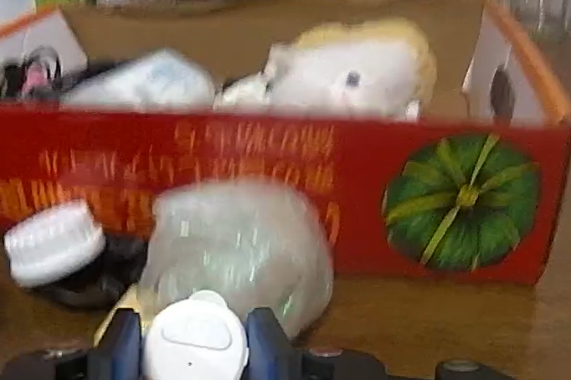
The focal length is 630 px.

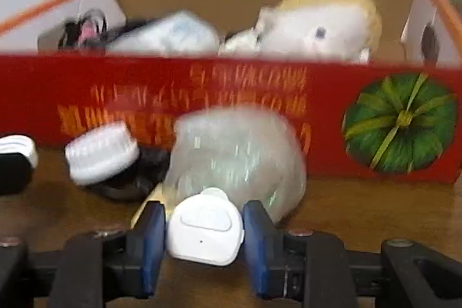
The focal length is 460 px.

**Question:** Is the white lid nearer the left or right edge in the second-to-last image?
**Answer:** left

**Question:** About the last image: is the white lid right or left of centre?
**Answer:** left

